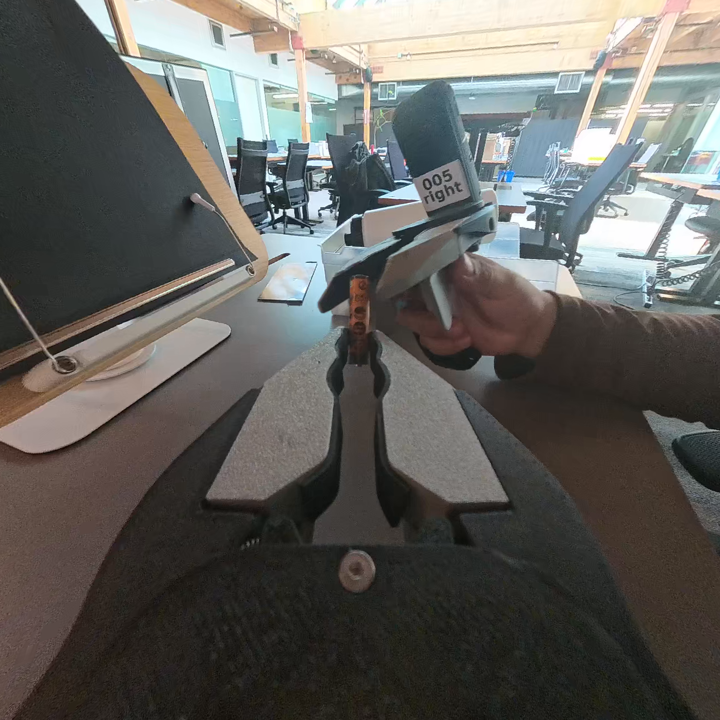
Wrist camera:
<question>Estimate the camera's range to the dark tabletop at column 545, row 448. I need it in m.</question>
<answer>0.252 m</answer>
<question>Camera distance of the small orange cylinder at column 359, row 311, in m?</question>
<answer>0.145 m</answer>
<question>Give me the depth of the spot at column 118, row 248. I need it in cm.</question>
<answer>24.5 cm</answer>
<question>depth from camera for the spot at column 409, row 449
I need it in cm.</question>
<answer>7.6 cm</answer>
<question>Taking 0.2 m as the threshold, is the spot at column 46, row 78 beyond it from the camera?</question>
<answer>yes</answer>
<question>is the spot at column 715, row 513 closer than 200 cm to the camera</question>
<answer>yes</answer>
